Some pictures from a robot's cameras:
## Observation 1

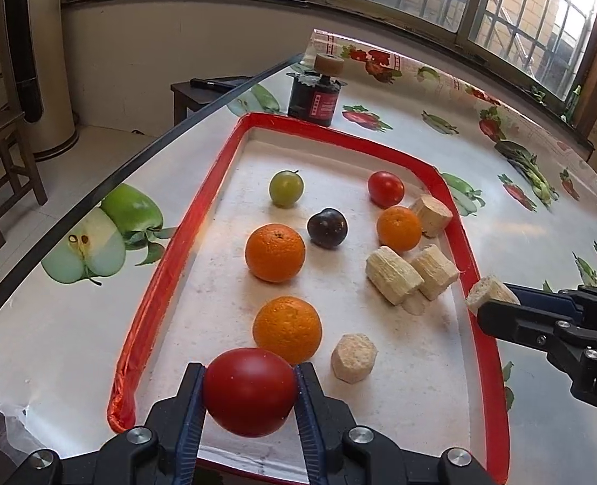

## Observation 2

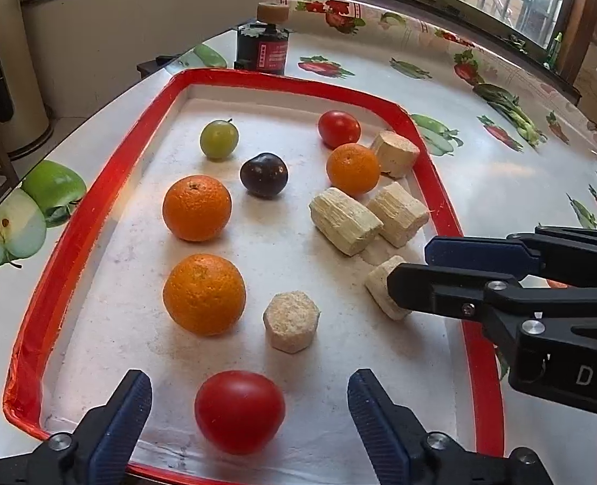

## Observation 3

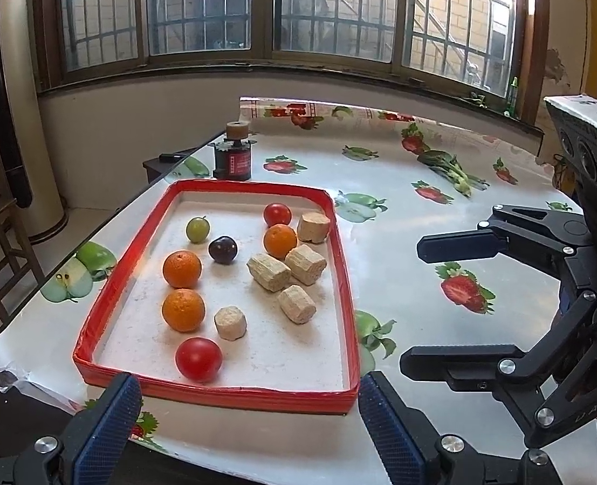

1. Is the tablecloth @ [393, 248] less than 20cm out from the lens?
No.
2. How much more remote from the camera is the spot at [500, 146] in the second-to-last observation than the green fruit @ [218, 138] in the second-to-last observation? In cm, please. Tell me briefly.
Looks like 15.9cm.
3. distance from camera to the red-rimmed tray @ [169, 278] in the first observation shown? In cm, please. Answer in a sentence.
It's 16.6cm away.
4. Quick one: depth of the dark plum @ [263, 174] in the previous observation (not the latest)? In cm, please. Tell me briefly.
About 19.2cm from the camera.
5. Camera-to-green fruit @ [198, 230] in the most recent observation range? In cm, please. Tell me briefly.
Roughly 34.9cm.
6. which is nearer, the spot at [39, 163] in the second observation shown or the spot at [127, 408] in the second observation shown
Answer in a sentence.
I'd say the spot at [127, 408] in the second observation shown.
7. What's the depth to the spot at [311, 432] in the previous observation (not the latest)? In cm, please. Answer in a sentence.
The depth is 12.2cm.
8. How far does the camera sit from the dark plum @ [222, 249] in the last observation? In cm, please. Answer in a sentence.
I'd estimate 32.2cm.
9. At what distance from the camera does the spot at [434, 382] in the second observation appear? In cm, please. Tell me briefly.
Maybe 14.7cm.
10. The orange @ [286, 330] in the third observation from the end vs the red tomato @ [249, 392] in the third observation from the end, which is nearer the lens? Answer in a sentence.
The red tomato is closest.
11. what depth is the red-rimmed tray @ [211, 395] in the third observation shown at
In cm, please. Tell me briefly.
Estimated at 18.9cm.
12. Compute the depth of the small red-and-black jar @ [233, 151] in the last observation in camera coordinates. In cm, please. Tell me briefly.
Somewhere near 48.4cm.
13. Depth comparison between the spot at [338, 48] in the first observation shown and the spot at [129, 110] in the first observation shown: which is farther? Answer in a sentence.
The more distant is the spot at [129, 110] in the first observation shown.
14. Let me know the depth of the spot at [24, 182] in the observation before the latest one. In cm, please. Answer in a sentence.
The spot at [24, 182] in the observation before the latest one sits about 15.7cm away.
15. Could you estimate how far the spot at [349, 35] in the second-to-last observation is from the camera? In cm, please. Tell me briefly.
Roughly 54.5cm.
